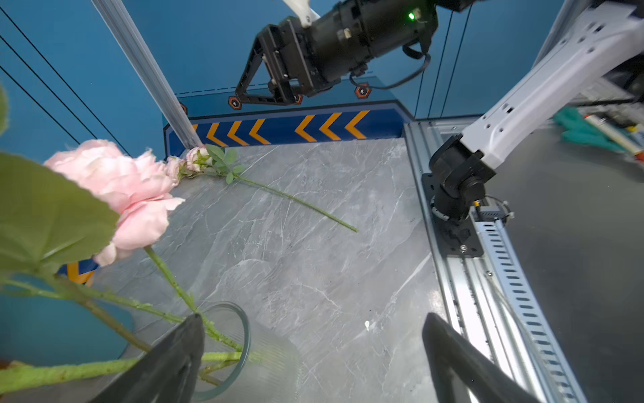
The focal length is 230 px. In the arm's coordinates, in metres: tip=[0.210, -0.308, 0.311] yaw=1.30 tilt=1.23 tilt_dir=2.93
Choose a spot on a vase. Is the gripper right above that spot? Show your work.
Vase: at (265, 376)
Spot straight below the gripper: (347, 396)
Error right in the picture ≈ -0.072 m
Error up in the picture ≈ 0.005 m
Picture right, in the arm's axes = (cos(yaw), sin(yaw)) = (cos(1.30), sin(1.30)) = (0.267, 0.964)
Picture up, in the arm's axes = (-sin(yaw), cos(yaw)) = (-0.964, 0.267)
Move = error right · picture right + error up · picture up = -0.072 · (0.267, 0.964) + 0.005 · (-0.964, 0.267) = (-0.024, -0.068) m
New position = tip + move = (0.210, -0.308) + (-0.024, -0.068) = (0.186, -0.376) m
Length of the move = √((-0.024)² + (-0.068)²) = 0.072 m
Lined up (within 0.02 m)? 0.072 ≥ 0.02, so no
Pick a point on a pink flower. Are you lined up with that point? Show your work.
Pink flower: at (132, 183)
Spot straight below the gripper: (347, 396)
Error right in the picture ≈ -0.097 m
Error up in the picture ≈ 0.065 m
Picture right, in the arm's axes = (cos(yaw), sin(yaw)) = (cos(1.30), sin(1.30)) = (0.267, 0.964)
Picture up, in the arm's axes = (-sin(yaw), cos(yaw)) = (-0.964, 0.267)
Move = error right · picture right + error up · picture up = -0.097 · (0.267, 0.964) + 0.065 · (-0.964, 0.267) = (-0.089, -0.076) m
New position = tip + move = (0.210, -0.308) + (-0.089, -0.076) = (0.121, -0.384) m
Length of the move = √((-0.089)² + (-0.076)²) = 0.117 m
Lined up (within 0.02 m)? 0.117 ≥ 0.02, so no
